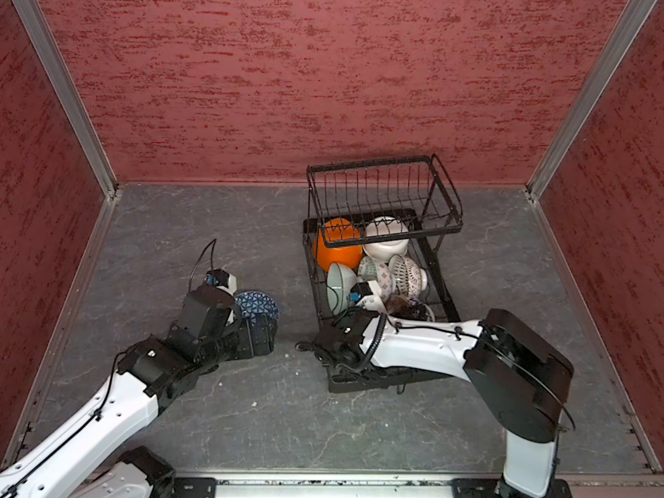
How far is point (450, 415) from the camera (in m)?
0.852
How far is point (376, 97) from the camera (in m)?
1.048
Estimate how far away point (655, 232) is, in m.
0.864
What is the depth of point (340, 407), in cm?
86.0
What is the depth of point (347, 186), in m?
0.924
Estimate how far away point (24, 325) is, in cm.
89.5
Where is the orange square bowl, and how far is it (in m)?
(352, 257), 1.012 m
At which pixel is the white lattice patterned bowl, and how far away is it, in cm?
(408, 280), 92.2 cm
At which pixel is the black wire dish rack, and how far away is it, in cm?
(352, 206), 92.7 cm
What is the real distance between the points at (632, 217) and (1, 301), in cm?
125.2
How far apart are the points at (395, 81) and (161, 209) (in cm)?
67.4
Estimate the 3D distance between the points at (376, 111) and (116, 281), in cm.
73.6
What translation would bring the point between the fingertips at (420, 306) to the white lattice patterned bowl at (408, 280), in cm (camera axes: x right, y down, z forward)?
-0.8, -4.3, 6.9
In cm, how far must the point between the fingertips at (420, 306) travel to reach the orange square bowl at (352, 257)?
21.2
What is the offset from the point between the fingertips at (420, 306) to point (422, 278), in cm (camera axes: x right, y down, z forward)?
2.9, -4.3, 9.7
